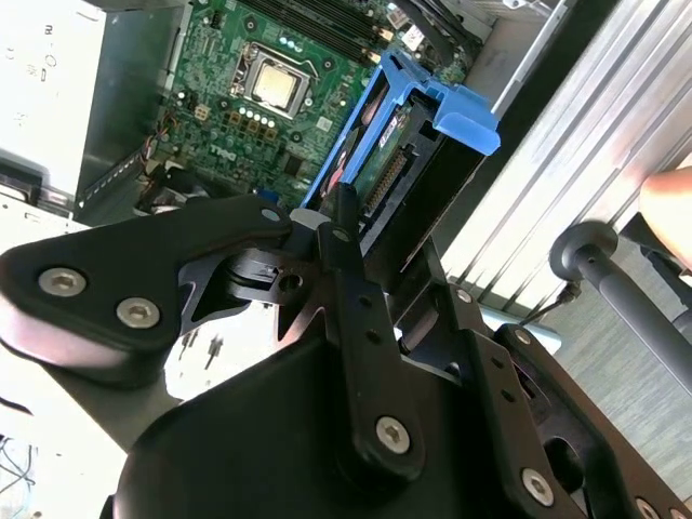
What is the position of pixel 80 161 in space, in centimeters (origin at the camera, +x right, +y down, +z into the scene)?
(-18.0, -6.5, 28.9)

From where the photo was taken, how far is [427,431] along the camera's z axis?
0.253 ft

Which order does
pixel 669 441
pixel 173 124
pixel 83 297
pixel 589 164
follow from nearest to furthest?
pixel 83 297 → pixel 173 124 → pixel 589 164 → pixel 669 441

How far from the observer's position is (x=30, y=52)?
25.3 centimetres

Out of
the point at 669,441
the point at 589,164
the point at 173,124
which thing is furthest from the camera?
the point at 669,441

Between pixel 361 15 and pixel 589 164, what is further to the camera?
pixel 589 164

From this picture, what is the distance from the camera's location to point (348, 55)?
382 millimetres

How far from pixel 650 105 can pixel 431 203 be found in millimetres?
434

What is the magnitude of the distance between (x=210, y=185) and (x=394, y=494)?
37.6cm

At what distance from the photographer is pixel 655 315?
0.442 meters

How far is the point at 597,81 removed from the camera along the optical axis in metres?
0.418

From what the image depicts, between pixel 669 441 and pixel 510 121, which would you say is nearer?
pixel 510 121

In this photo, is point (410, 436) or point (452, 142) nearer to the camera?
point (410, 436)

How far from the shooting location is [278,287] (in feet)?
0.372

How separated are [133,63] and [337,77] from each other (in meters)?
0.172

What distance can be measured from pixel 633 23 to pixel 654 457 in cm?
262.4

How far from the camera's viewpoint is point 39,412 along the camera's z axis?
2.66 inches

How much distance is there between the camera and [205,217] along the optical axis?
9.7 centimetres

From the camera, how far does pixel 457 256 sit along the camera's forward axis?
52.0 cm

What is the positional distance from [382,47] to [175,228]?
34.2 centimetres

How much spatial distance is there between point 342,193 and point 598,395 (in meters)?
2.254

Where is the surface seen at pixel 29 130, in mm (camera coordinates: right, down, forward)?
(-206, -83, 277)

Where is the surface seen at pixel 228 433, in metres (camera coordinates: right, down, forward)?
(-0.017, 0.025, 0.061)
